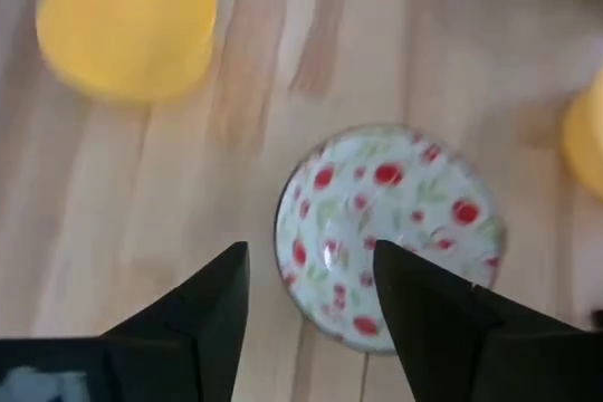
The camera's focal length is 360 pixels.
<question>How far do the fingertips need to slide left or right to match up with the yellow bowl @ (126, 49)? Reply in plain English.</question>
<answer>Roughly 4.7 inches left for the yellow bowl @ (126, 49).</answer>
<question>How far to go forward till I'm level with the yellow bowl @ (126, 49)? Reply in plain English.</question>
<answer>The yellow bowl @ (126, 49) is 6.8 inches ahead.</answer>
